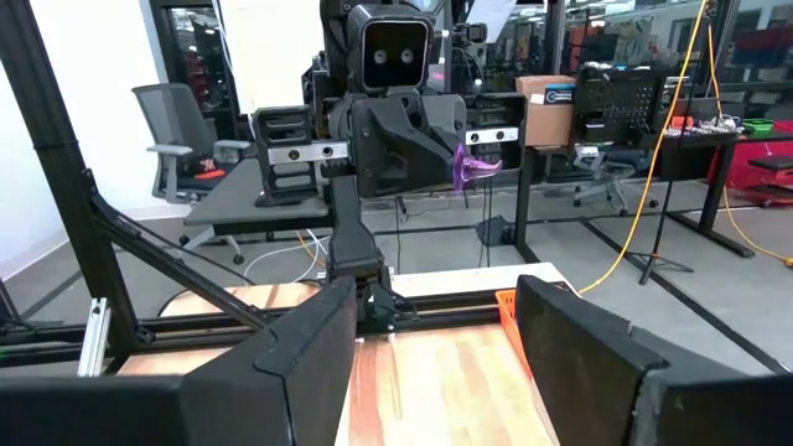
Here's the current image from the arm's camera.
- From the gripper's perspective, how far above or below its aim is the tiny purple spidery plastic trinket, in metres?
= 0.009 up
